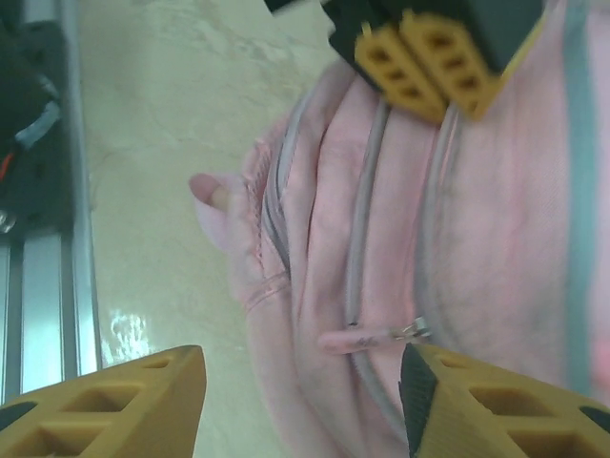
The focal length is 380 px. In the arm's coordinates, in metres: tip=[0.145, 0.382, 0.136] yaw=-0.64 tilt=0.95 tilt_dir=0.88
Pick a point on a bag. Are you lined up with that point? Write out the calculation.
Bag: at (382, 229)
Going straight down, the gripper lands at: (290, 394)
Error right in the image ≈ 0.034 m
Error up in the image ≈ 0.059 m
Image right, in the arm's axes = (cos(yaw), sin(yaw)) = (cos(-0.64), sin(-0.64)) = (0.802, -0.597)
Image up, in the arm's axes = (-sin(yaw), cos(yaw)) = (0.597, 0.802)
Move = error right × image right + error up × image up = 0.034 × (0.802, -0.597) + 0.059 × (0.597, 0.802) = (0.062, 0.027) m
Goal = tip + move = (0.145, 0.382) + (0.062, 0.027) = (0.207, 0.409) m
Distance to move = √(0.062² + 0.027²) = 0.068 m
Lined up (within 0.02 m)? 0.068 ≥ 0.02, so no
